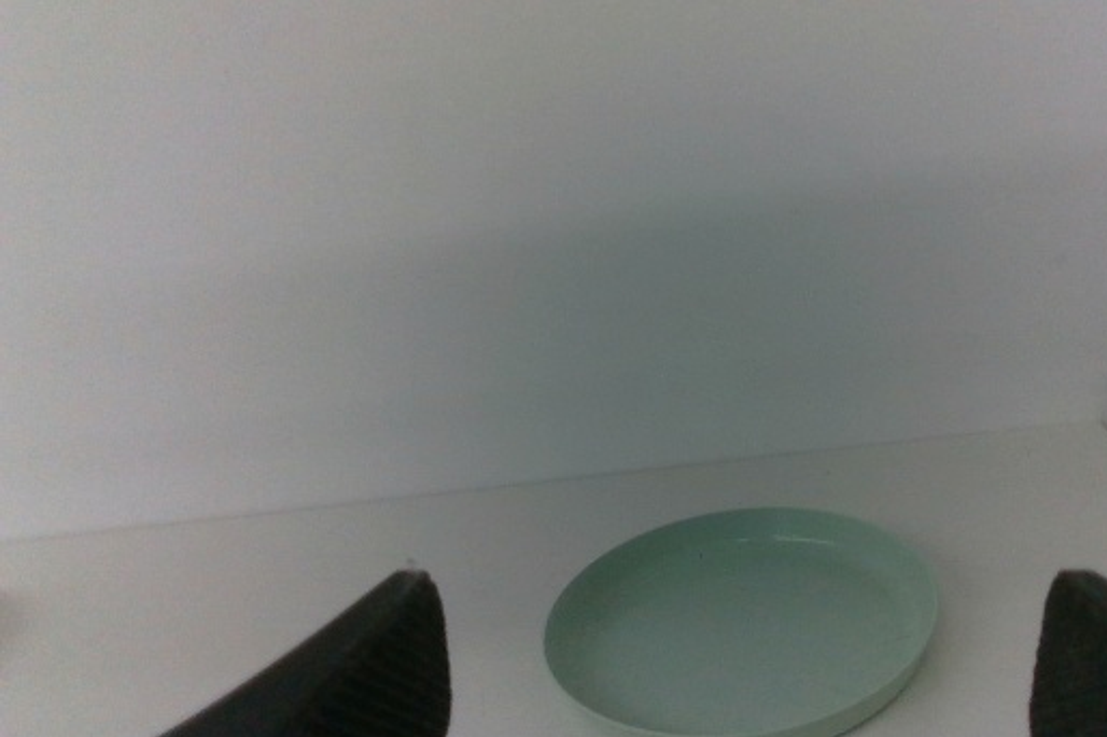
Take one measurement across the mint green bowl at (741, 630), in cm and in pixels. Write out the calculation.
Actual size ≈ 18.3 cm
Edges: (545, 633), (933, 633)
Size in pixels = 933 − 545 = 388 px
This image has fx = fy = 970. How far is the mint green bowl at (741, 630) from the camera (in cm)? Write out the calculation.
Distance from the camera = focal length × actual size ÷ size in pixels = 970 × 18.3 ÷ 388 = 45.8 cm
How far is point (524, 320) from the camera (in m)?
0.631
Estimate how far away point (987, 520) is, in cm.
54.4
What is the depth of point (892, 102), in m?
0.580
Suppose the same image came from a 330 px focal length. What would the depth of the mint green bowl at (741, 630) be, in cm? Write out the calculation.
Distance from the camera = focal length × actual size ÷ size in pixels = 330 × 18.3 ÷ 388 = 15.6 cm
